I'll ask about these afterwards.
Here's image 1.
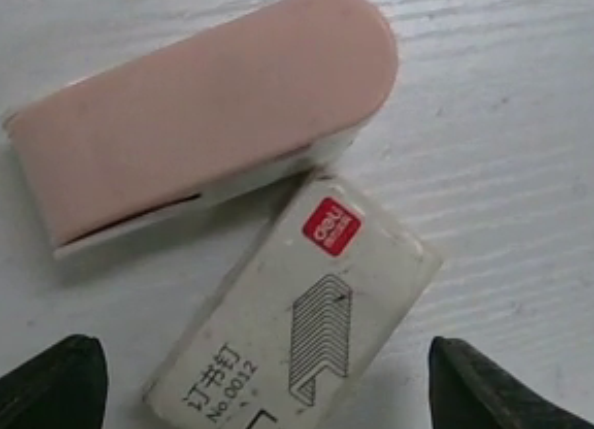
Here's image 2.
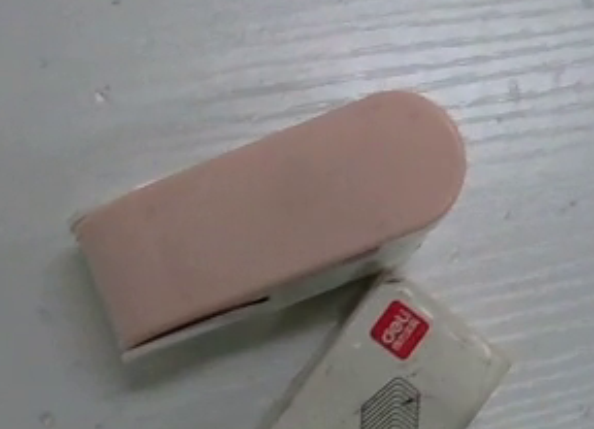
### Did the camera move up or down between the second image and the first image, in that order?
down

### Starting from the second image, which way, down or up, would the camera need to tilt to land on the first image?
down

